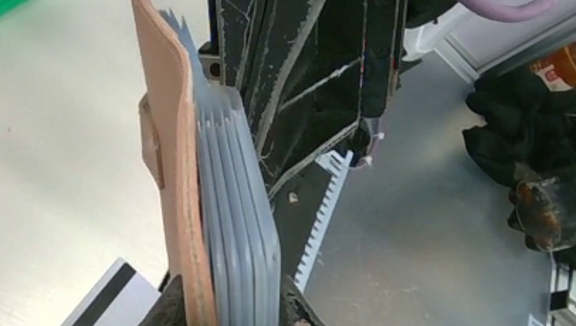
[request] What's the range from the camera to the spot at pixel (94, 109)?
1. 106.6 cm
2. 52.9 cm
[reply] 2. 52.9 cm
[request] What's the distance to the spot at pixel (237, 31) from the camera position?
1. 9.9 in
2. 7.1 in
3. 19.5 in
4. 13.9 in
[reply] 2. 7.1 in
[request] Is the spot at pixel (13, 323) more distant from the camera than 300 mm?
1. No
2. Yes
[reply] 2. Yes
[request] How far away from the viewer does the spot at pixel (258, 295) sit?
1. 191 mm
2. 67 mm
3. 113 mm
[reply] 3. 113 mm
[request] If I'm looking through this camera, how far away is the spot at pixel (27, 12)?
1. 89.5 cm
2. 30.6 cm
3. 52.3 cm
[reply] 3. 52.3 cm
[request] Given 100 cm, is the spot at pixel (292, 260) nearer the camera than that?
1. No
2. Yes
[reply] 2. Yes
